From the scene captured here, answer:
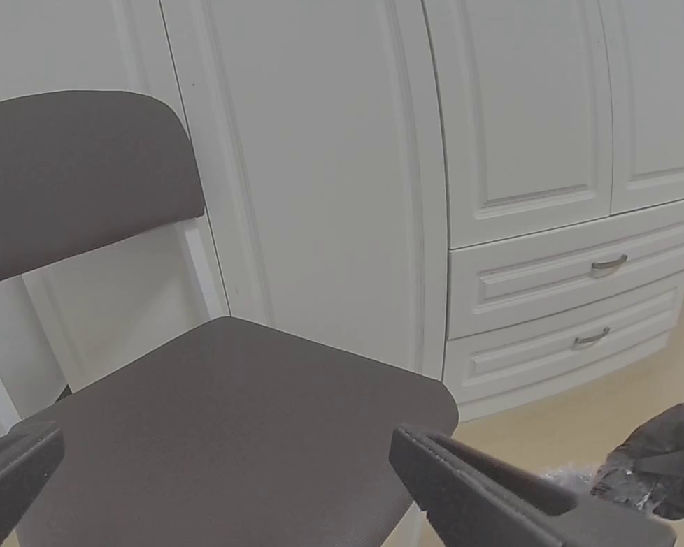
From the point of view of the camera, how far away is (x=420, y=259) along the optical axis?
0.658 m

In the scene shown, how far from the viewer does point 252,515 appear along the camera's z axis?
23.3cm

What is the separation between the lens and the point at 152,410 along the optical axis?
0.334 meters

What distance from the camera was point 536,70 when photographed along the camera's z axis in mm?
577

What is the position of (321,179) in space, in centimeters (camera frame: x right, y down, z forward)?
(-2.9, -14.7, 56.8)

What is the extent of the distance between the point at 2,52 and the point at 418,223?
77.6 centimetres

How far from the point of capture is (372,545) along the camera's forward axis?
228mm

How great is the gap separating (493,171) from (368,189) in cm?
23.0

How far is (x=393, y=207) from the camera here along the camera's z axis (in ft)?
2.006

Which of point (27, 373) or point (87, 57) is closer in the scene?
point (87, 57)

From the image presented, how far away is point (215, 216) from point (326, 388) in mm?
334

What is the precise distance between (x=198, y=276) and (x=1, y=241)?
11.31 inches

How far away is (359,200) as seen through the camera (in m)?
0.594

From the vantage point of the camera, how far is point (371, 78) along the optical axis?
52.5 cm

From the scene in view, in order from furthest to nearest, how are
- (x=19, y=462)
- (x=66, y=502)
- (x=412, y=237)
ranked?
(x=412, y=237) > (x=66, y=502) > (x=19, y=462)

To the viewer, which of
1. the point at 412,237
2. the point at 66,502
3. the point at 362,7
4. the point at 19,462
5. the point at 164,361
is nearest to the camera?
the point at 19,462

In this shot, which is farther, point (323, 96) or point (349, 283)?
point (349, 283)

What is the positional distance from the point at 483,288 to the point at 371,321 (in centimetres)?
22.3

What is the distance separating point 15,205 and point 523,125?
0.770 meters

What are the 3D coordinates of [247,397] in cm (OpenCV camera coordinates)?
(-9.2, 12.9, 35.9)

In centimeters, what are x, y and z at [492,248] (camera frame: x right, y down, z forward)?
(27.7, -4.3, 67.4)

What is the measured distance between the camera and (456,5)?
1.670ft

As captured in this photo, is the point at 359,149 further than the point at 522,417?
No
